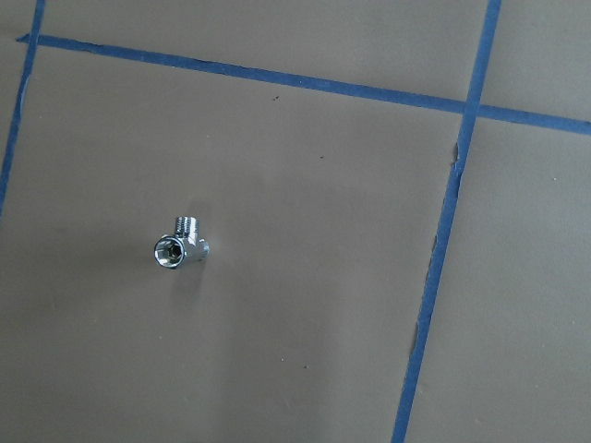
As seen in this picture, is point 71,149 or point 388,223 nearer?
point 388,223

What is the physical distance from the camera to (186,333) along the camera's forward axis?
1.231ft

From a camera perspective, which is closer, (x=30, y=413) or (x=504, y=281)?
(x=504, y=281)

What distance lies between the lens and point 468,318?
0.34 metres

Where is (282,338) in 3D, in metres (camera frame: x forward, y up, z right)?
(0.363, -0.101, -0.012)

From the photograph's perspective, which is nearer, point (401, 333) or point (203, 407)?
point (401, 333)

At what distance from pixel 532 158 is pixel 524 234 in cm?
6.1

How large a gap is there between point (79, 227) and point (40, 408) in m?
0.17

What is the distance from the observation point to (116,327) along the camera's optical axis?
38.4 cm

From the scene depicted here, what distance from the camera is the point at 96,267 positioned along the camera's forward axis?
1.271ft

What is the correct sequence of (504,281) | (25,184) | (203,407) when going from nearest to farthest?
1. (504,281)
2. (203,407)
3. (25,184)

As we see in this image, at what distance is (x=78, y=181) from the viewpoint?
0.39 meters

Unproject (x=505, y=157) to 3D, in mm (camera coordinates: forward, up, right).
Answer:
(339, 50, 166)

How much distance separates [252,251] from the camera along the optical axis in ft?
1.21

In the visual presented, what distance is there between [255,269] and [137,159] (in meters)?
0.15

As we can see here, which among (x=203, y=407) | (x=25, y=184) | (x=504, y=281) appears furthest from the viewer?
(x=25, y=184)

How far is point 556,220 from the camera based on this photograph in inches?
13.14

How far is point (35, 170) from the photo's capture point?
397mm

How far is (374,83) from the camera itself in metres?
0.35

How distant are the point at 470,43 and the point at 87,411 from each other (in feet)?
1.51

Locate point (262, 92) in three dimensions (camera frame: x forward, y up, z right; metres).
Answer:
(0.368, 0.110, -0.029)

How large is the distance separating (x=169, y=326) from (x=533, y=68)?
0.37 meters

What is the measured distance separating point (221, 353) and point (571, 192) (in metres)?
0.31
